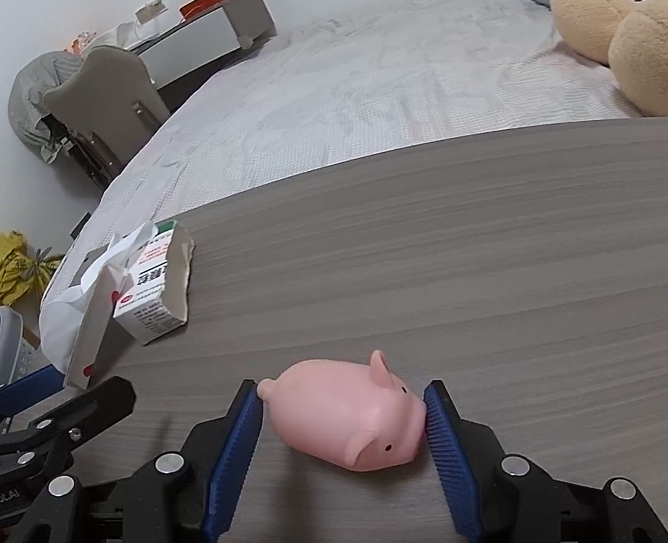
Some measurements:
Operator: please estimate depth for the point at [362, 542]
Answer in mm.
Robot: 104 mm.
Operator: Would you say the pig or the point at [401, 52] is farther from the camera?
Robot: The point at [401, 52].
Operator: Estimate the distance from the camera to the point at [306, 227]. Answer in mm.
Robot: 231 mm.
